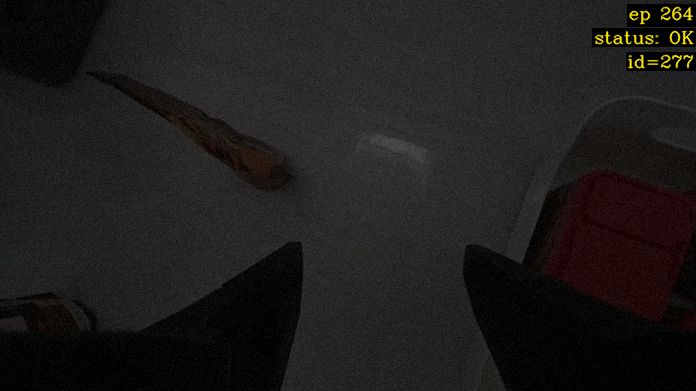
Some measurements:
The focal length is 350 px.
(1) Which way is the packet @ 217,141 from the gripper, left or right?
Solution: Left.
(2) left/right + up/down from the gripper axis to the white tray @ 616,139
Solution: Right by 141 mm; up by 17 mm.
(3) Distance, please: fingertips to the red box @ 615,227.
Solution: 115 mm.
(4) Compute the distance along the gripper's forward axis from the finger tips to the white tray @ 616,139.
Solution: 104 mm.
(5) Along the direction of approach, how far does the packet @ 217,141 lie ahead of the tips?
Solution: 108 mm.
